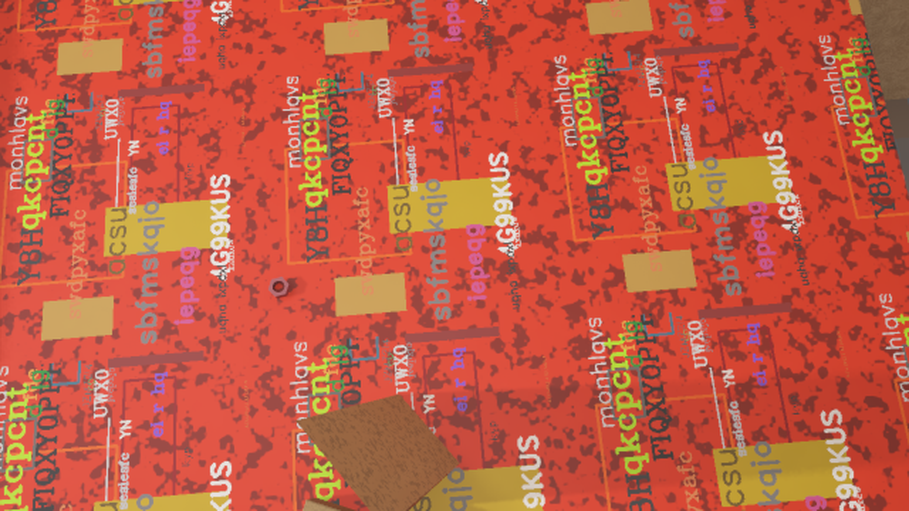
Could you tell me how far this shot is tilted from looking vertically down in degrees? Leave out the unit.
16
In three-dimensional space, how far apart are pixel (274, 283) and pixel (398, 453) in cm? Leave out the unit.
17.6
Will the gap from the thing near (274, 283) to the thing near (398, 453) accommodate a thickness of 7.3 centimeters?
yep
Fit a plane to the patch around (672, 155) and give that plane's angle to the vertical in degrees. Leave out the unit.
90
